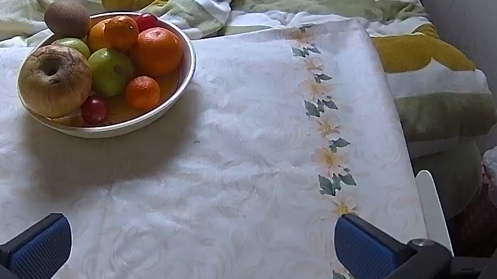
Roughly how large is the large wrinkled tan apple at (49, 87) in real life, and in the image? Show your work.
Actual span ≈ 7.1 cm
Edges: (34, 111), (75, 50)
Span in pixels = √((75 − 34)² + (111 − 50)²) = 73 px
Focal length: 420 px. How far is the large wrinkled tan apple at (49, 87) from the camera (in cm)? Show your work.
Depth = focal length × actual span ÷ span in pixels = 420 × 7.1 ÷ 73 = 40.8 cm
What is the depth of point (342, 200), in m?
0.362
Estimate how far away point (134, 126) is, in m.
0.399
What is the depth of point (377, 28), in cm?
84.4
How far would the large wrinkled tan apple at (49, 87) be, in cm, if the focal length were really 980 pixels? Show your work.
Depth = focal length × actual span ÷ span in pixels = 980 × 7.1 ÷ 73 = 95.3 cm
